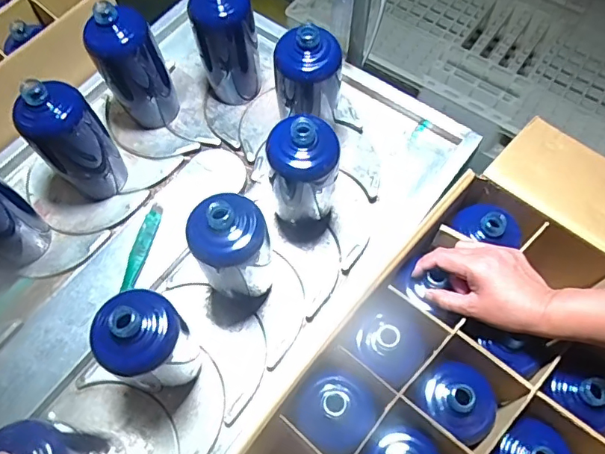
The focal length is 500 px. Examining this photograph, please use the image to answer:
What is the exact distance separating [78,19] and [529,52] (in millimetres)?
1418

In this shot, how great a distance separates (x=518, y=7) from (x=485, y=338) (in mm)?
1482

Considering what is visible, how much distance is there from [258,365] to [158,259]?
189mm

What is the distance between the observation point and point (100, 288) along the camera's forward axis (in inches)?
24.47

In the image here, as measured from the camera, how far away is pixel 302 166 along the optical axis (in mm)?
527

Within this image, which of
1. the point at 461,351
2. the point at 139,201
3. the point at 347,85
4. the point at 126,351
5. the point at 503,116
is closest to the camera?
the point at 126,351

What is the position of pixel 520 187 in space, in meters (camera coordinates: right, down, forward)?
(0.251, -0.046, 0.572)

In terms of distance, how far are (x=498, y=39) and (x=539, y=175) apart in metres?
1.321

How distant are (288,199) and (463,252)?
0.732ft

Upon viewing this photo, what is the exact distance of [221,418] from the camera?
569 millimetres

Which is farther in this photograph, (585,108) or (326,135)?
(585,108)

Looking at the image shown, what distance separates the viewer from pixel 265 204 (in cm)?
68.0

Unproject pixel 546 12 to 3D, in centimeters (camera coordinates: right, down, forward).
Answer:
(79.8, -70.3, 162.7)

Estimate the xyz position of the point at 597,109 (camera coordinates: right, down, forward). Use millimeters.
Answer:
(861, -343, 1450)

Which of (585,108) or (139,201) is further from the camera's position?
(585,108)

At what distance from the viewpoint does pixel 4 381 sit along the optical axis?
581 millimetres

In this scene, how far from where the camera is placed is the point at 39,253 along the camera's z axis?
657 millimetres

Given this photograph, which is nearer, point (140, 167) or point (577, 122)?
point (140, 167)

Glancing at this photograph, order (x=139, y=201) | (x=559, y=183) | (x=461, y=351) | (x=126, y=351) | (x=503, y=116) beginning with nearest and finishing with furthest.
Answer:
(x=126, y=351) → (x=461, y=351) → (x=559, y=183) → (x=139, y=201) → (x=503, y=116)

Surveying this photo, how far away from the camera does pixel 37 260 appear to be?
0.656 meters

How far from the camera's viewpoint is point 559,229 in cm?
55.9

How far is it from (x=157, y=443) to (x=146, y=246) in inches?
9.35

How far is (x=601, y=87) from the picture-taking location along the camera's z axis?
1.492m
